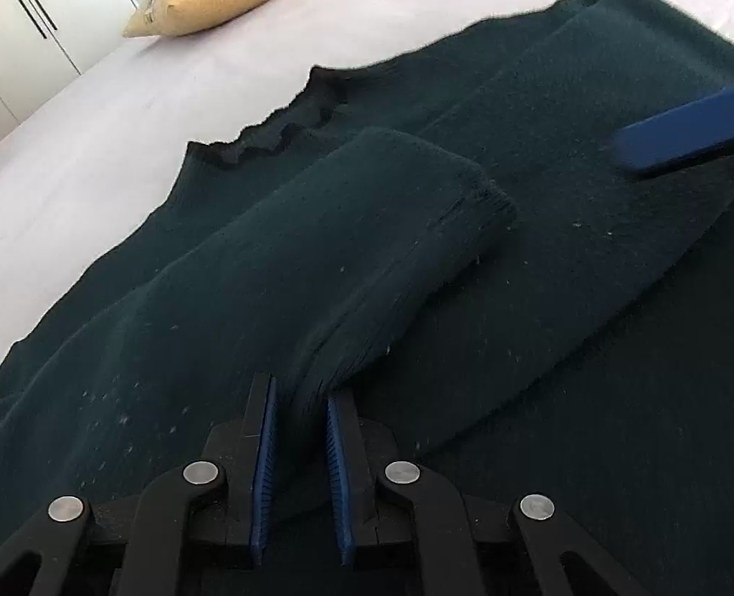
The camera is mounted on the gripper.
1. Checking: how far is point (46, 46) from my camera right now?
The depth is 1340 mm.
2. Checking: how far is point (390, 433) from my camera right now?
The depth is 97 mm.
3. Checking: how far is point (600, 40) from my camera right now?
The depth is 188 mm.
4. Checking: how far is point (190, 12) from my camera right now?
The depth is 437 mm.
